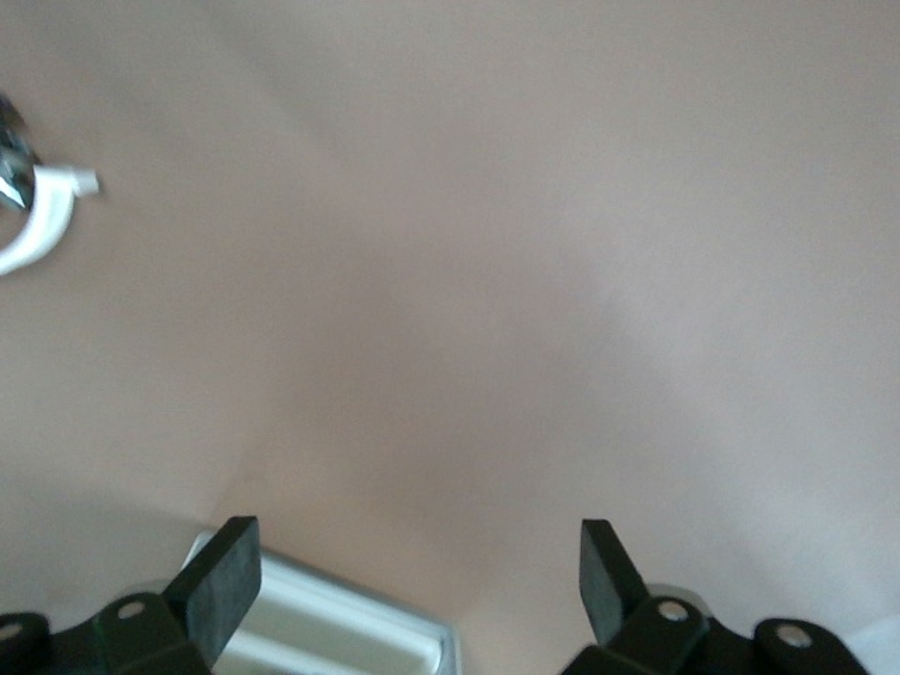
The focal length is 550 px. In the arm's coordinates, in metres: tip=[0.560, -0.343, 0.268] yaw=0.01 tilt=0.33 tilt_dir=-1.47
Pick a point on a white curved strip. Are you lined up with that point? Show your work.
White curved strip: pixel (37, 225)
Where the gripper would land: (428, 278)
Error right in the image ≈ -0.263 m
Error up in the image ≈ 0.052 m
Image right, in the arm's axes = (cos(yaw), sin(yaw)) = (cos(0.01), sin(0.01)) = (1.000, 0.010)
Image up, in the arm's axes = (-sin(yaw), cos(yaw)) = (-0.010, 1.000)
Move = error right × image right + error up × image up = -0.263 × (1.000, 0.010) + 0.052 × (-0.010, 1.000) = (-0.264, 0.049) m
New position = tip + move = (0.560, -0.343) + (-0.264, 0.049) = (0.296, -0.294) m
Distance to move = √((-0.264)² + 0.049²) = 0.269 m
Lined up (within 0.02 m)? 0.269 ≥ 0.02, so no
